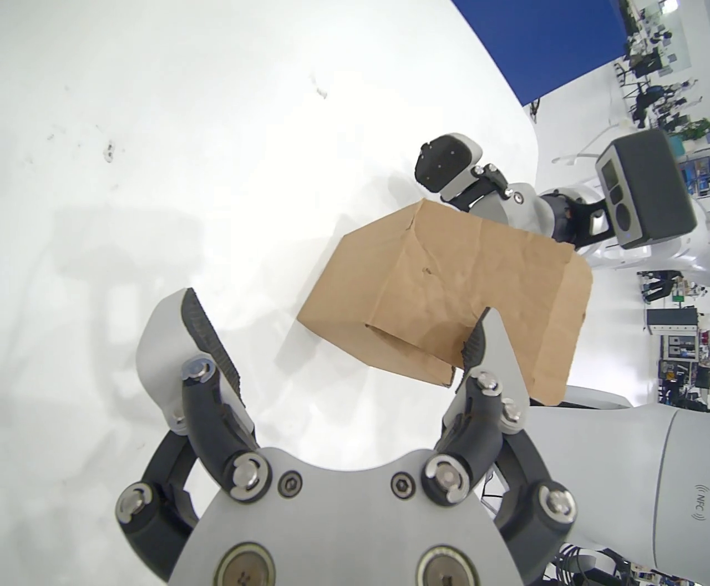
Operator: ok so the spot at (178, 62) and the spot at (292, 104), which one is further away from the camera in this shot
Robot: the spot at (292, 104)
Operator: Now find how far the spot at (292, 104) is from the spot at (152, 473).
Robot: 9.3 inches
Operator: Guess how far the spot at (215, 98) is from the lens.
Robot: 6.6 inches
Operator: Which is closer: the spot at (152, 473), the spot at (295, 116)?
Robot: the spot at (152, 473)
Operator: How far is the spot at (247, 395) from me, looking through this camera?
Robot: 6.7 inches
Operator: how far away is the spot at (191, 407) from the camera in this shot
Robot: 2.6 inches
